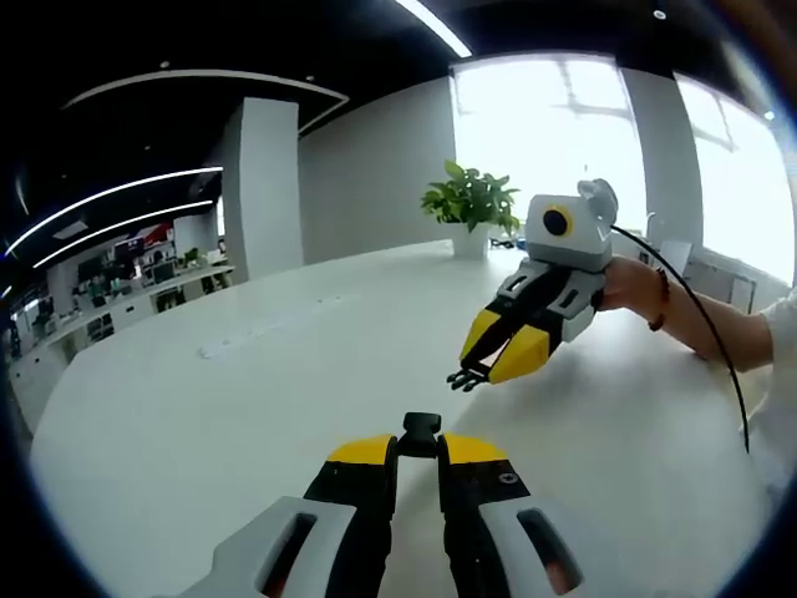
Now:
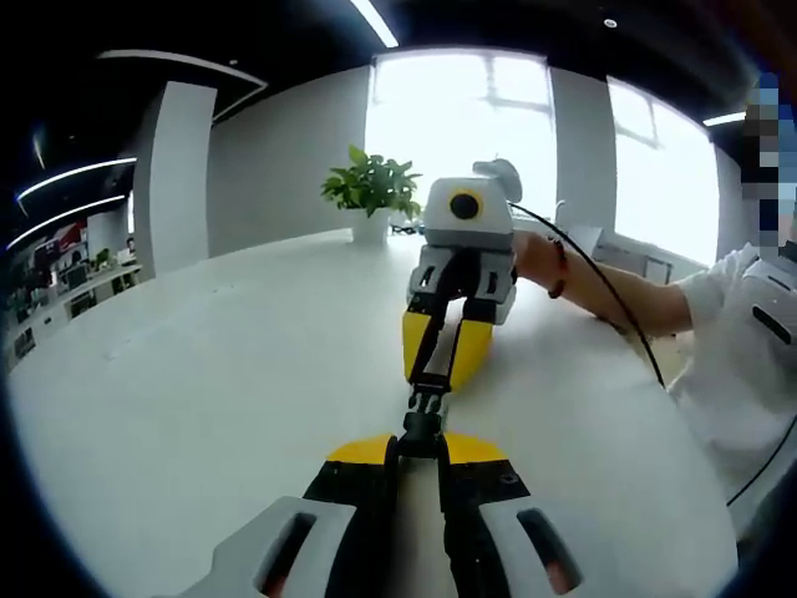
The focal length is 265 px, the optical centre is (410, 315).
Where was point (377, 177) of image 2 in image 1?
[476, 191]
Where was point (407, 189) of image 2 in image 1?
[506, 204]
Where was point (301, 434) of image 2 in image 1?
hidden
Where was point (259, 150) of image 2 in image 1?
[350, 161]
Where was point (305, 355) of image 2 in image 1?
[421, 375]
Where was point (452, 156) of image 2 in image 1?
[543, 167]
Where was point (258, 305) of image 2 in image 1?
[367, 319]
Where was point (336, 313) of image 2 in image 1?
[448, 333]
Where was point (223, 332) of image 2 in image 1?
[333, 344]
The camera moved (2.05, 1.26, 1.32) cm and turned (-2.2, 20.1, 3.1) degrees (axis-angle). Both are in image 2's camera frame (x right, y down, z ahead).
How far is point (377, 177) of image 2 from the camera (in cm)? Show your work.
Same point in image 1: (476, 191)
Lens distortion: too large to triangulate
Depth ≈ 82.5 cm
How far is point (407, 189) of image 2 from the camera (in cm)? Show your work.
Same point in image 1: (506, 204)
Lens distortion: too large to triangulate
Depth ≈ 86.5 cm
